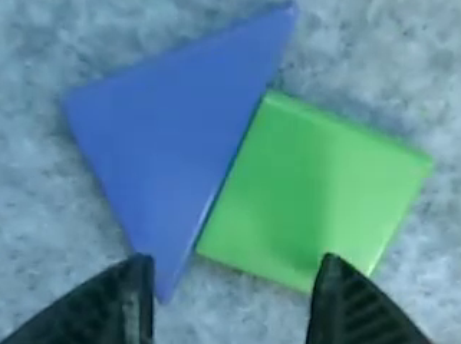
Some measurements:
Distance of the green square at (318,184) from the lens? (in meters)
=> 0.122 m
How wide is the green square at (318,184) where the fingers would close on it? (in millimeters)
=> 34 mm
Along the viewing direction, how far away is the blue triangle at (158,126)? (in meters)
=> 0.121 m
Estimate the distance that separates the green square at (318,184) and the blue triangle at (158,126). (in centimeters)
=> 3.2 cm
